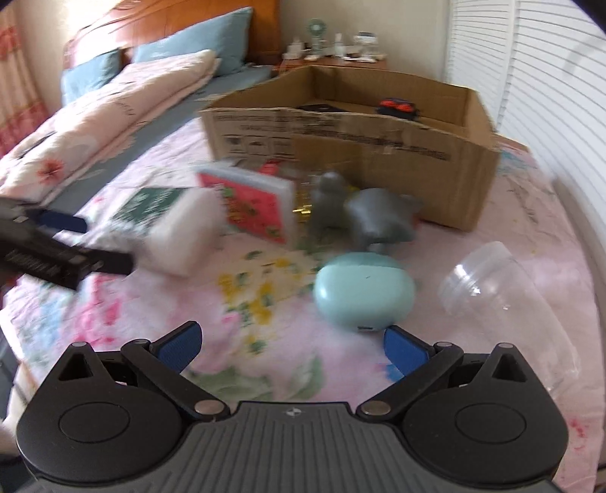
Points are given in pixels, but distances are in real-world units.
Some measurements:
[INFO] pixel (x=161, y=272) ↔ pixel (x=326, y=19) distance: 149.8 cm.
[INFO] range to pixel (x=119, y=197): 28.6 cm.
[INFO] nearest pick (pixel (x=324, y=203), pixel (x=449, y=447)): Pixel (x=449, y=447).
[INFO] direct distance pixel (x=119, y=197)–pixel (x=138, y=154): 36.9 cm.
